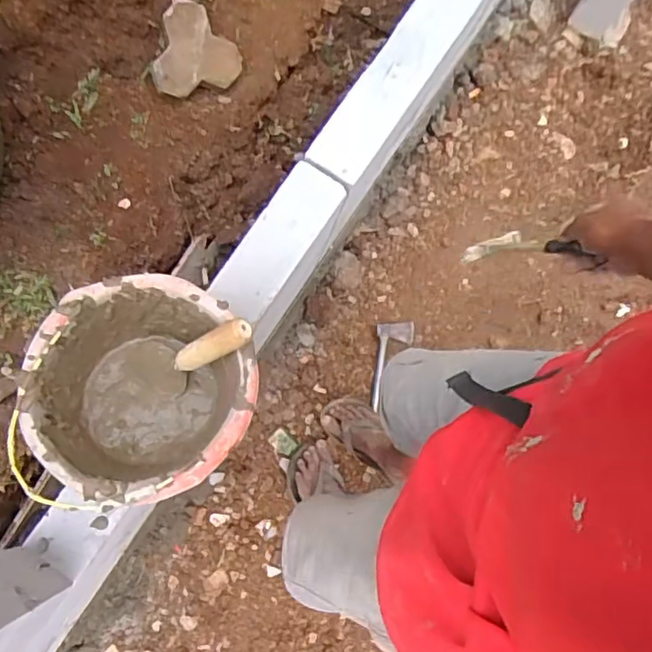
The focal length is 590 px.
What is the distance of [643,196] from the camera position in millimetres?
1542

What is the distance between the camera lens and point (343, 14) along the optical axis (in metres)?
1.564

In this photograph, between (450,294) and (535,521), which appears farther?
(450,294)

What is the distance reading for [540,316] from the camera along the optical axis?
144.4cm

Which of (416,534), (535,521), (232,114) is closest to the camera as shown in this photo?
(535,521)

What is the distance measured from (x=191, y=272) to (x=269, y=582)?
2.461ft

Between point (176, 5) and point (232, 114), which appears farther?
point (232, 114)

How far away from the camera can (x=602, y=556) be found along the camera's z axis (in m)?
0.230

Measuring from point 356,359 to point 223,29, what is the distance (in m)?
0.813

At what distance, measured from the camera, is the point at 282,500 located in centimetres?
133.8

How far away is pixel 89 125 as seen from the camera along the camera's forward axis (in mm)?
1230

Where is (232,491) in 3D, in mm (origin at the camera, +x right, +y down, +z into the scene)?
(-217, 383, 1314)

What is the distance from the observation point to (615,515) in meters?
0.239

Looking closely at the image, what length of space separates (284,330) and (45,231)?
572mm

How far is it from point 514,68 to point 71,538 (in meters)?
1.609

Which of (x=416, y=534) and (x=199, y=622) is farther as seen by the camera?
(x=199, y=622)

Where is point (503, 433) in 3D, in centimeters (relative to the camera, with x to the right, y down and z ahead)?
(13.6, 8.5, 47.3)

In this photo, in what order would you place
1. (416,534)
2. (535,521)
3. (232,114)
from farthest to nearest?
(232,114) → (416,534) → (535,521)

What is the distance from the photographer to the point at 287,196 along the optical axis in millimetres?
985

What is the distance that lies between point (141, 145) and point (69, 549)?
874 mm

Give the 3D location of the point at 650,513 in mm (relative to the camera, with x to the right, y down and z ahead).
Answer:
(115, 68, 223)

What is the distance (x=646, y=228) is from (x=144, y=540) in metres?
1.093

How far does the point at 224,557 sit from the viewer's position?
128.2cm
